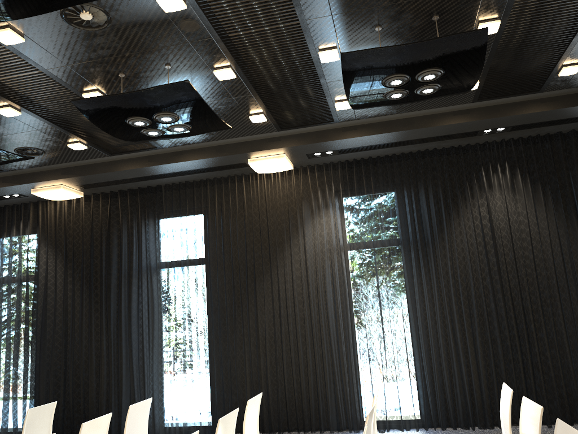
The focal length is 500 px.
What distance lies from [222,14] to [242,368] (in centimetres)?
458

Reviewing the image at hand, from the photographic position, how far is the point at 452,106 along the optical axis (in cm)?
569

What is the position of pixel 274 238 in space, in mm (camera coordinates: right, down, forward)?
(-197, 298, 6854)

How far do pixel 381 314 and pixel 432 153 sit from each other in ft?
7.20

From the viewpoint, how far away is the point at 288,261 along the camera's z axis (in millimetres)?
6793

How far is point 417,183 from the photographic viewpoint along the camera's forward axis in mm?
6598

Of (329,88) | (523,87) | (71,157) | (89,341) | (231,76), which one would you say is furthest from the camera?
(89,341)

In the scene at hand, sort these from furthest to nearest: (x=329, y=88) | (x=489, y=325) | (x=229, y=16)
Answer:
(x=489, y=325), (x=329, y=88), (x=229, y=16)

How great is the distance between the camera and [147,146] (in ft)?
20.6

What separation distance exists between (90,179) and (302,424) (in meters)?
4.34

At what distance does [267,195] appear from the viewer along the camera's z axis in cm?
691

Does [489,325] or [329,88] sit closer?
[329,88]

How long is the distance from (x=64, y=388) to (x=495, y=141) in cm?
672

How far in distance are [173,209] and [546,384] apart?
17.3 feet

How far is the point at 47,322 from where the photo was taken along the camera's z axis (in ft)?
23.8

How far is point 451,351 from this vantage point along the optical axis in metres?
6.08

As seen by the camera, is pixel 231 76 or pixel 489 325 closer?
pixel 231 76

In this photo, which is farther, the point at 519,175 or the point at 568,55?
the point at 519,175

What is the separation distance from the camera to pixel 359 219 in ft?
21.6

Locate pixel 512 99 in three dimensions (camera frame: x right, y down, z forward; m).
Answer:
(2.51, -1.32, 5.62)

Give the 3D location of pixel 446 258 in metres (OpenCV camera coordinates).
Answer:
(2.00, 0.53, 6.36)

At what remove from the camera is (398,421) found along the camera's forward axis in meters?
6.05

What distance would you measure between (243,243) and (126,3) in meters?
3.97
